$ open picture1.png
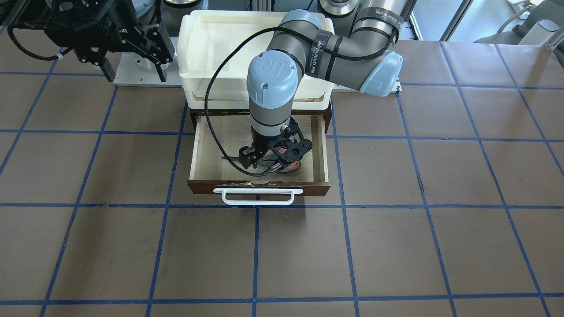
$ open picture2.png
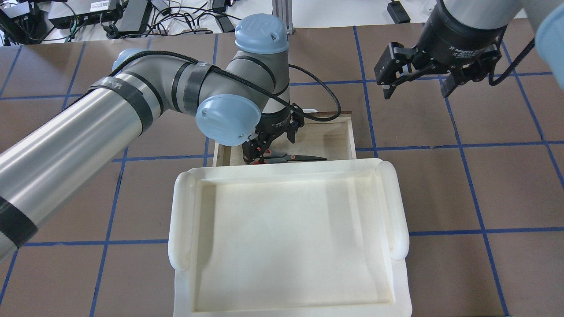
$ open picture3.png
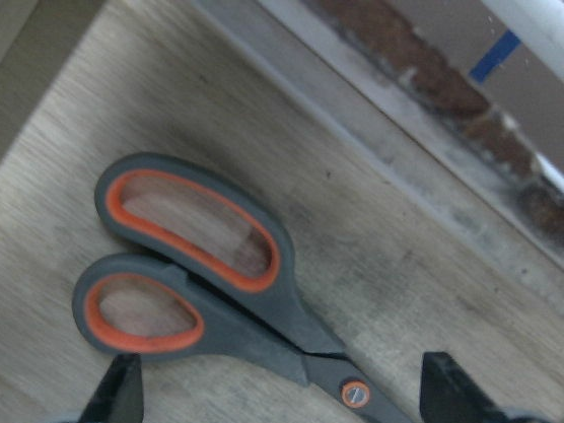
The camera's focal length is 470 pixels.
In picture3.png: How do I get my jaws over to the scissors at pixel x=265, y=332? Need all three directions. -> 0.5 centimetres left, 0.3 centimetres up and 1.4 centimetres forward
